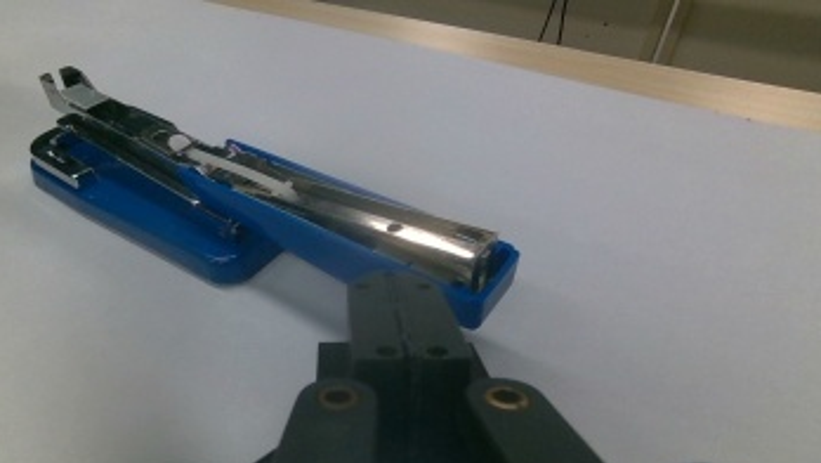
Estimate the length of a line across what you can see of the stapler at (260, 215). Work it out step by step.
Physical size ≈ 4.6 cm
Edge pixels: (234, 283), (283, 158)
Size in the image = √((283 − 234)² + (283 − 158)²) = 134 px
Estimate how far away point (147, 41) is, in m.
0.352
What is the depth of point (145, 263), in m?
0.189
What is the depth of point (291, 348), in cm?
15.8
